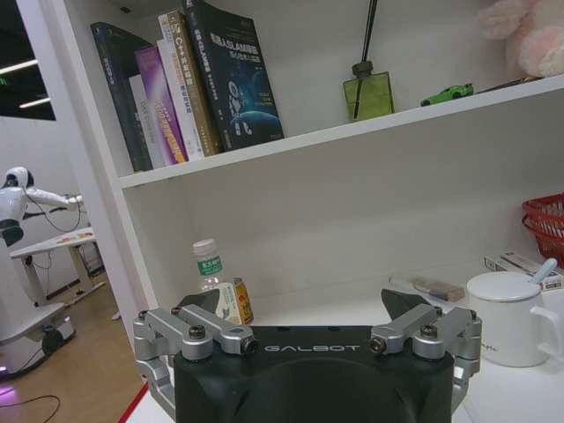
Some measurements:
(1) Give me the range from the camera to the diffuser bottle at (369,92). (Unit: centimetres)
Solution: 67.3cm
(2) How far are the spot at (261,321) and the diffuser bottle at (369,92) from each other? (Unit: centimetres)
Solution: 50.3cm
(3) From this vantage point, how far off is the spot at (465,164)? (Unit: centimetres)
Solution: 71.4cm
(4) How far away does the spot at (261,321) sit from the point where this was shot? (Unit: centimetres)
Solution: 70.2cm
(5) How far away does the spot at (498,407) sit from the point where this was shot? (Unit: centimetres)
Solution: 37.5cm
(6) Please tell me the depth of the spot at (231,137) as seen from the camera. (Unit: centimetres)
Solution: 57.0cm
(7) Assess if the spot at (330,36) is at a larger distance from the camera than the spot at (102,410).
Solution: No
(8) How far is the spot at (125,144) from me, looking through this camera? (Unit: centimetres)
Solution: 59.5cm
